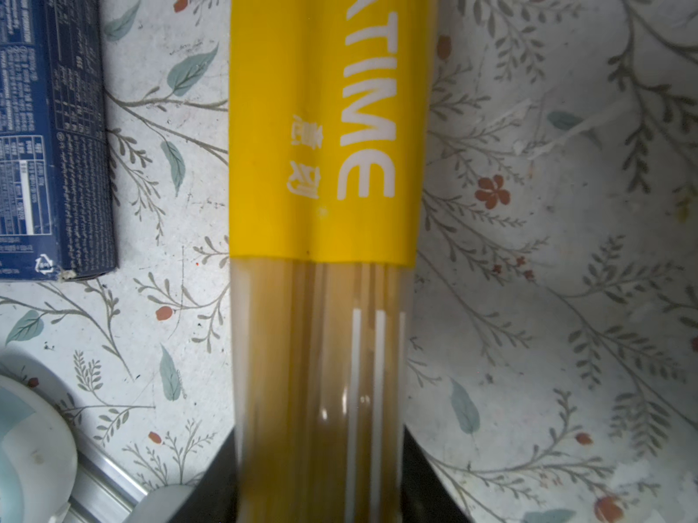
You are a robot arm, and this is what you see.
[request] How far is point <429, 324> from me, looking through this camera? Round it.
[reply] 14 centimetres
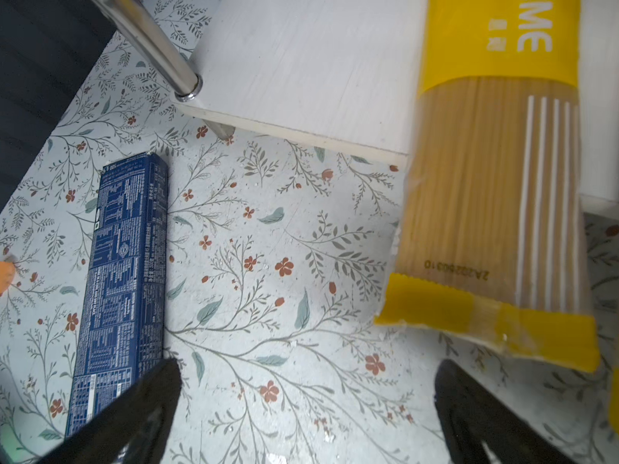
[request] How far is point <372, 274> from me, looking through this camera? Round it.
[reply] 22 centimetres
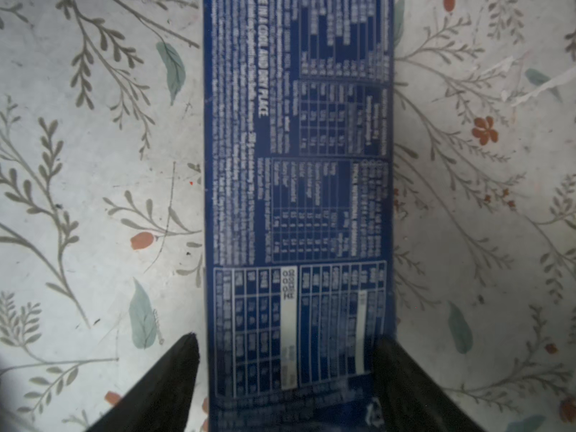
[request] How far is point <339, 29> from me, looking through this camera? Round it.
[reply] 8 centimetres
